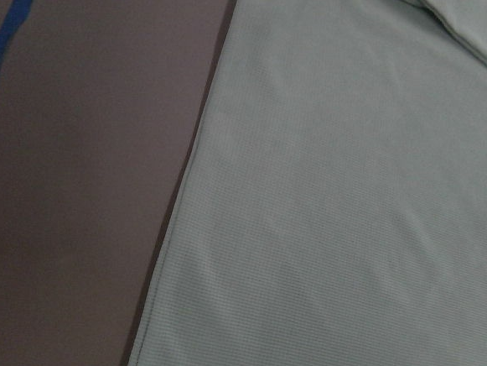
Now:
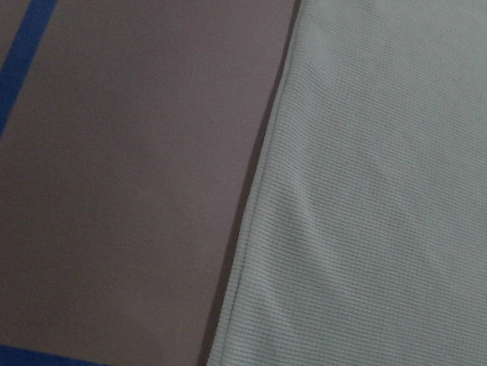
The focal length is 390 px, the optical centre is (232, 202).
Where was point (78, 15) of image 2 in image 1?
[15, 111]
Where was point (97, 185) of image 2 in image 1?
[28, 253]
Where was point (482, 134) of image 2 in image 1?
[364, 197]
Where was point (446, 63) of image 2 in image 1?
[335, 138]
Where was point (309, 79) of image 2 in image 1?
[214, 157]
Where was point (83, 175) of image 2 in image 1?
[16, 245]
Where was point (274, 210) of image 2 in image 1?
[180, 269]
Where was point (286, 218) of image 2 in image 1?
[189, 275]
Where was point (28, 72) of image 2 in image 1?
out of view
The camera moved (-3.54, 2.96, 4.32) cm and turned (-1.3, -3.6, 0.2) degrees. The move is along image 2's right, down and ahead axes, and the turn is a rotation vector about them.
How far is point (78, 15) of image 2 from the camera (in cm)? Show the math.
In image 1: (15, 111)
Lens distortion: small
Corrected for the turn = (15, 111) rotated by (1.3, 3.6, -0.2) degrees = (45, 105)
Disparity in y = 105 - 15 = 90 px
Pixels from centre = 105 - 202 = -97 px
Depth = (focal length × move down - pixels from centre × move ahead) / disparity = (390 × 2.96 - (-97) × 4.32) / 90 = (1154.4 - (-419.04)) / 90 = 1573.44 / 90 = 17.5 cm
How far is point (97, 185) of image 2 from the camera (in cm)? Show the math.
In image 1: (28, 253)
Lens distortion: small
Corrected for the turn = (28, 253) rotated by (1.3, 3.6, -0.2) degrees = (59, 243)
Disparity in y = 243 - 185 = 58 px
Pixels from centre = 243 - 202 = 41 px
Depth = (focal length × move down - pixels from centre × move ahead) / disparity = (390 × 2.96 - 41 × 4.32) / 58 = (1154.4 - 177.12) / 58 = 977.28 / 58 = 16.8 cm
